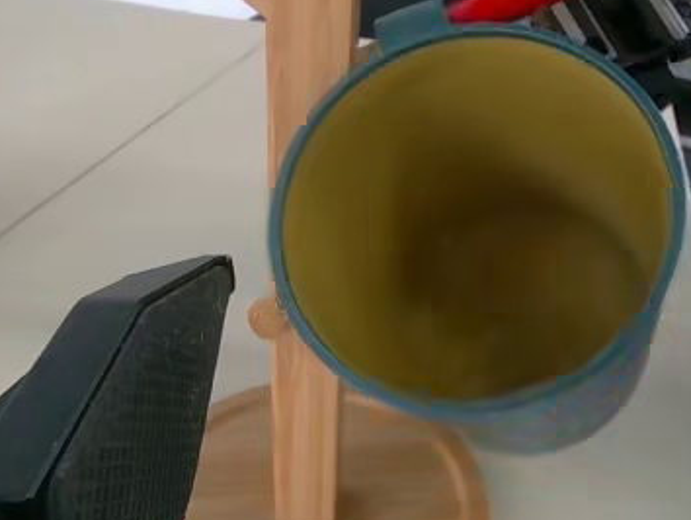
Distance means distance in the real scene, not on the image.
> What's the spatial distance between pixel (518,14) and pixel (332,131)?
Roughly 0.056 metres.
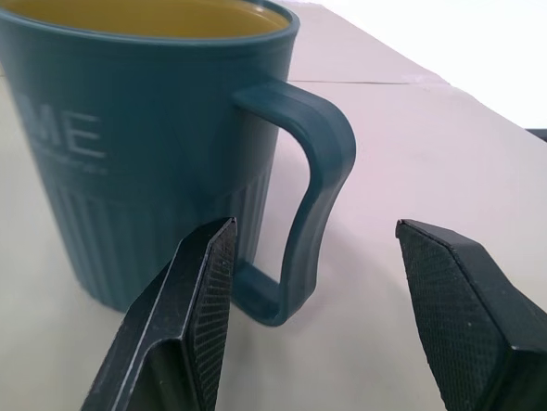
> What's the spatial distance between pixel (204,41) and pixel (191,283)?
Roughly 0.051 metres.
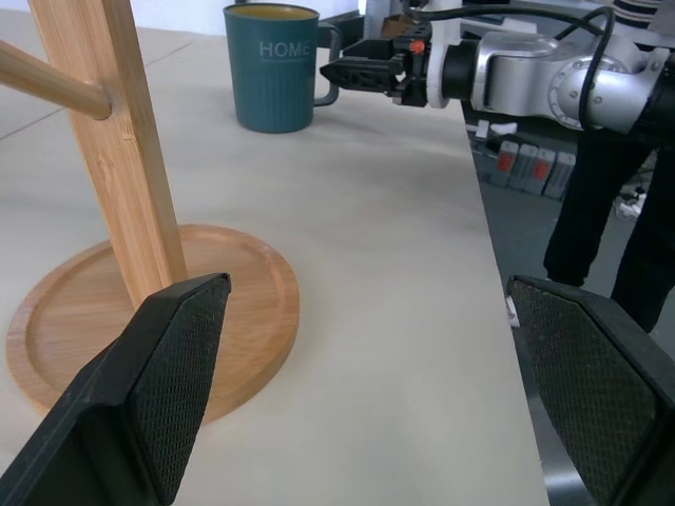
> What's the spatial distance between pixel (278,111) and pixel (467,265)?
Roughly 0.218 metres.
